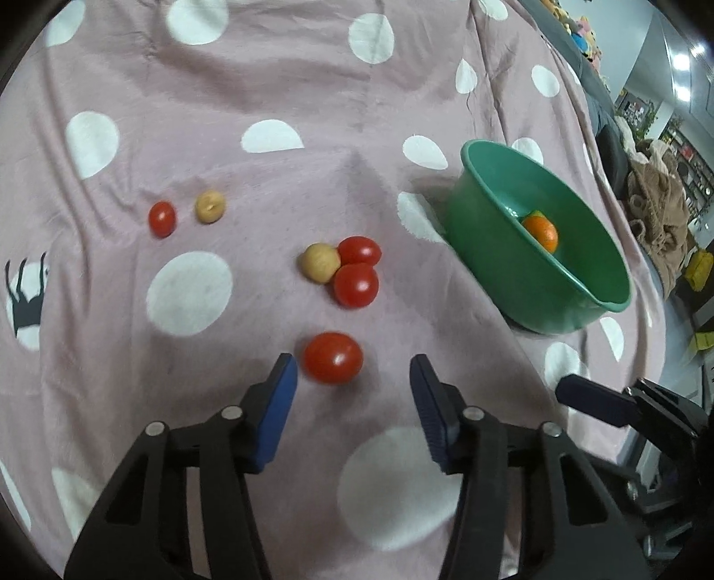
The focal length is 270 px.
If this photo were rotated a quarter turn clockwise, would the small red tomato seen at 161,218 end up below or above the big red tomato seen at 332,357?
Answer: above
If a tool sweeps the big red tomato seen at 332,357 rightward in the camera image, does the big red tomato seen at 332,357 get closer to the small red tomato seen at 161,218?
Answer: no
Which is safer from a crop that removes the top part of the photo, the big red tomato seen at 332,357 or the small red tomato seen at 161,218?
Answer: the big red tomato
